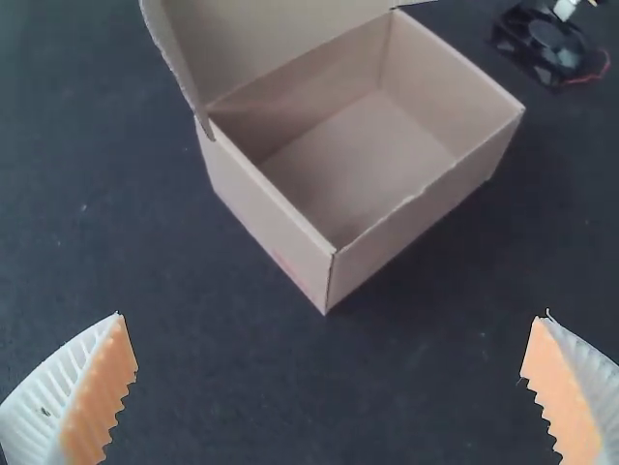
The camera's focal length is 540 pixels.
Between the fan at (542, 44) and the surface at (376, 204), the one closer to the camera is the surface at (376, 204).
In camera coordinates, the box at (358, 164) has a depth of 16 inches.
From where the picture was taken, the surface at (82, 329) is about 13 inches away.
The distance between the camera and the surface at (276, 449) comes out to 12 inches.
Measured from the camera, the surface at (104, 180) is 15 inches away.
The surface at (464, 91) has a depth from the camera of 14 inches.
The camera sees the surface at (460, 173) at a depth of 13 inches.
